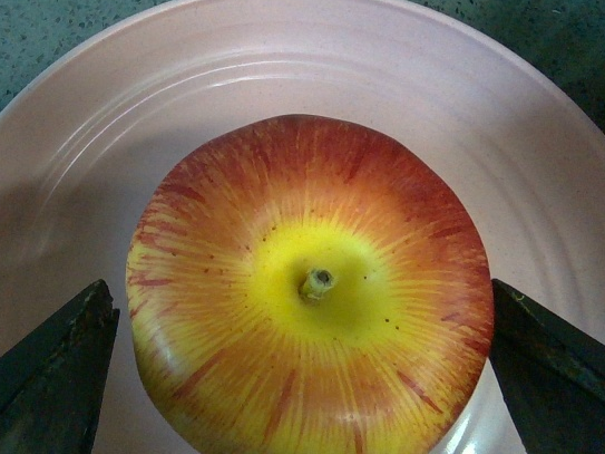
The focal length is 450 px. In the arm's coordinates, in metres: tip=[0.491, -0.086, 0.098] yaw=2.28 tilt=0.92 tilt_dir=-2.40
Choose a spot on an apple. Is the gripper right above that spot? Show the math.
Apple: pixel (311, 288)
Going straight down, the gripper lands at: (288, 286)
Error right in the image ≈ 0.002 m
Error up in the image ≈ -0.006 m
Image right, in the arm's axes = (cos(yaw), sin(yaw)) = (cos(2.28), sin(2.28)) = (-0.651, 0.759)
Image up, in the arm's axes = (-sin(yaw), cos(yaw)) = (-0.759, -0.651)
Move = error right · image right + error up · image up = 0.002 · (-0.651, 0.759) + (-0.006) · (-0.759, -0.651) = (0.003, 0.005) m
New position = tip + move = (0.491, -0.086) + (0.003, 0.005) = (0.494, -0.081) m
Distance to move = √(0.003² + 0.005²) = 0.006 m
Lined up (within 0.02 m)? 0.006 < 0.02, so yes
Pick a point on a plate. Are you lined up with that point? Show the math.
Plate: pixel (60, 174)
Going straight down, the gripper lands at: (288, 286)
Error right in the image ≈ -0.070 m
Error up in the image ≈ 0.039 m
Image right, in the arm's axes = (cos(yaw), sin(yaw)) = (cos(2.28), sin(2.28)) = (-0.651, 0.759)
Image up, in the arm's axes = (-sin(yaw), cos(yaw)) = (-0.759, -0.651)
Move = error right · image right + error up · image up = -0.070 · (-0.651, 0.759) + 0.039 · (-0.759, -0.651) = (0.016, -0.079) m
New position = tip + move = (0.491, -0.086) + (0.016, -0.079) = (0.507, -0.165) m
Distance to move = √(0.016² + (-0.079)²) = 0.081 m
Lined up (within 0.02 m)? 0.081 ≥ 0.02, so no
